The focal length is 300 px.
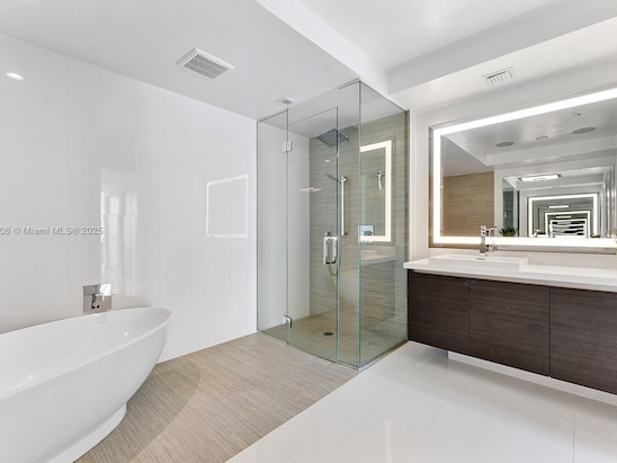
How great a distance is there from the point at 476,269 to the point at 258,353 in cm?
210

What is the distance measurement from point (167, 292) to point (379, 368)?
2.02 meters

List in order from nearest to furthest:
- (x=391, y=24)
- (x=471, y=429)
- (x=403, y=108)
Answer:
(x=471, y=429)
(x=391, y=24)
(x=403, y=108)

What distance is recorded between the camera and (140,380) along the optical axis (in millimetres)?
1844

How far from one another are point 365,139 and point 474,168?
1.08 metres

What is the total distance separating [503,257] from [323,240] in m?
1.65

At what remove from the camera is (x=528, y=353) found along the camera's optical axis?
204cm

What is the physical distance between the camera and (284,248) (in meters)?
3.37

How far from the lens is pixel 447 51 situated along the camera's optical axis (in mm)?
2300

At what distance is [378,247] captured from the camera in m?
2.78

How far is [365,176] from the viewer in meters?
2.66

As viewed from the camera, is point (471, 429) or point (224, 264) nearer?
point (471, 429)

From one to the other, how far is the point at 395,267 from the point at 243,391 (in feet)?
5.70

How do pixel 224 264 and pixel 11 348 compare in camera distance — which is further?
pixel 224 264

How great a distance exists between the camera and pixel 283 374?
2458 mm

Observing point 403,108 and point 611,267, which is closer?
point 611,267

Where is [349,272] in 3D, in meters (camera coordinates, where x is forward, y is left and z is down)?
(2.71, -0.39, 0.37)

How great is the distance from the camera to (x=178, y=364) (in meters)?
2.68

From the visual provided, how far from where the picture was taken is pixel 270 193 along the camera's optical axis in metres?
3.39

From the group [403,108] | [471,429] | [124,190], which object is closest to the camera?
[471,429]

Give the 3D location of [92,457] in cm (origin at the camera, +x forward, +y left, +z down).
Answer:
(160, 113, 119)

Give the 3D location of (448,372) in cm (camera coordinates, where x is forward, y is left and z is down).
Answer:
(241, -117, 117)

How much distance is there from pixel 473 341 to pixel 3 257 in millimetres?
3391
